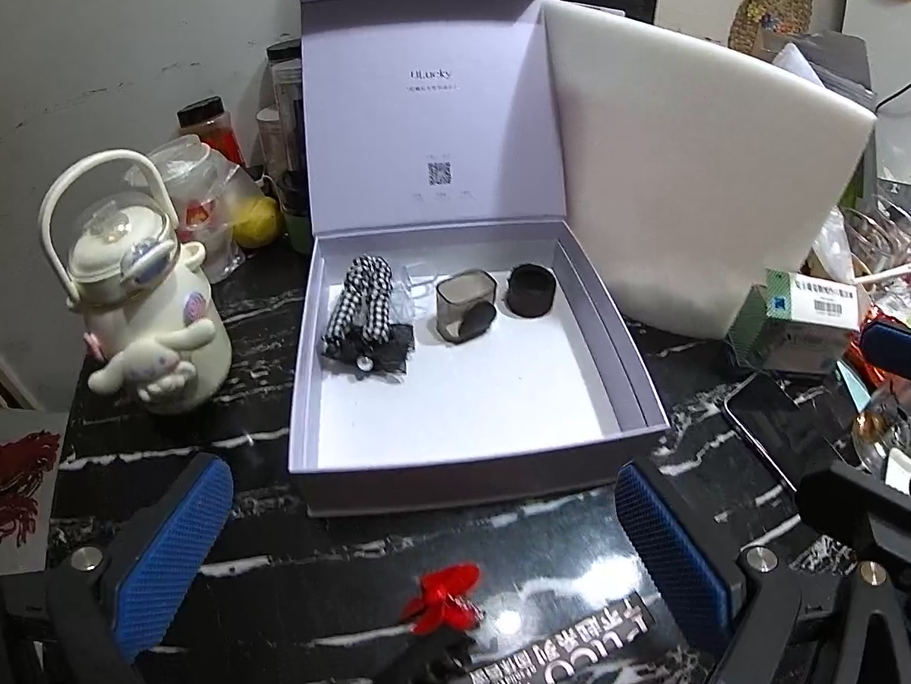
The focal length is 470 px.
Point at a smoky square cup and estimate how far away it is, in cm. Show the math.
Position in the image: (467, 308)
Edges: (466, 270), (466, 341)
Size in the image = 341 - 270 = 71 px
Real size ~ 5.5 cm
Distance from the camera = focal length * real size / size in the image = 470 * 5.5 / 71 = 36.4 cm
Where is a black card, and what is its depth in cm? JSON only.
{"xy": [562, 666], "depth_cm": 18.4}
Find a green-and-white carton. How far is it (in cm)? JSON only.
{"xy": [803, 314], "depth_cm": 27.7}
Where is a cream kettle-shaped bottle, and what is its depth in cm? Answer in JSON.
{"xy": [147, 295], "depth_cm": 25.4}
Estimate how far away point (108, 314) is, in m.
0.246
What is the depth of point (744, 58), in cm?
20.8
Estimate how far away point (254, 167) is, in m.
0.568
